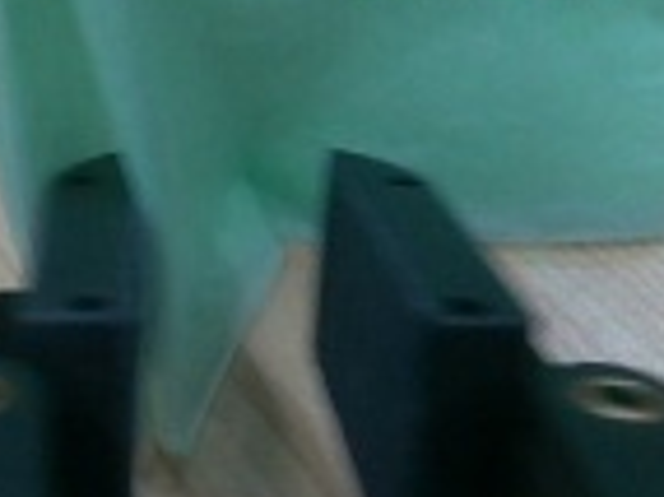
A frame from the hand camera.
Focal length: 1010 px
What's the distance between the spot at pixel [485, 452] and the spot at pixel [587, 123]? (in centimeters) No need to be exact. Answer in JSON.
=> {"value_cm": 4}
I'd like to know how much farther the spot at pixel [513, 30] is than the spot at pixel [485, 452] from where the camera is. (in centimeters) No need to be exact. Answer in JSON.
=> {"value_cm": 2}
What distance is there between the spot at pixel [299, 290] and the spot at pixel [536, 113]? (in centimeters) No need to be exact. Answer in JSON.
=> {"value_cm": 3}
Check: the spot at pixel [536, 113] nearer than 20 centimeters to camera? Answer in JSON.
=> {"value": true}
